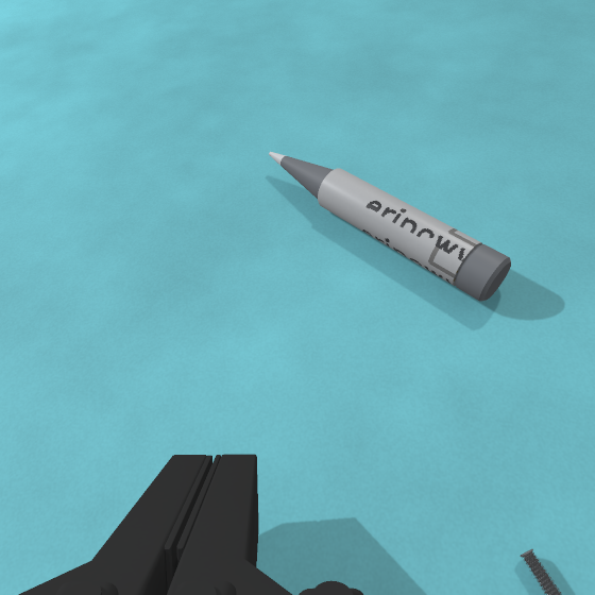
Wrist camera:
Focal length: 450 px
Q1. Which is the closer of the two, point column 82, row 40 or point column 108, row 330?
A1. point column 108, row 330

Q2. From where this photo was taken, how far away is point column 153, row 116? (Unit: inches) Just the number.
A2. 8.0

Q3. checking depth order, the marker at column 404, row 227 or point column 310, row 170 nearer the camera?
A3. marker at column 404, row 227

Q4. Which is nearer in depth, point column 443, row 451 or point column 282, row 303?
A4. point column 443, row 451

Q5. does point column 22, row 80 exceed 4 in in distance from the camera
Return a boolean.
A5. true

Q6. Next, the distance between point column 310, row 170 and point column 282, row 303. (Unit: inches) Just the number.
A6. 1.9

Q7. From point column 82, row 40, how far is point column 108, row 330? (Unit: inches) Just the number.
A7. 8.4

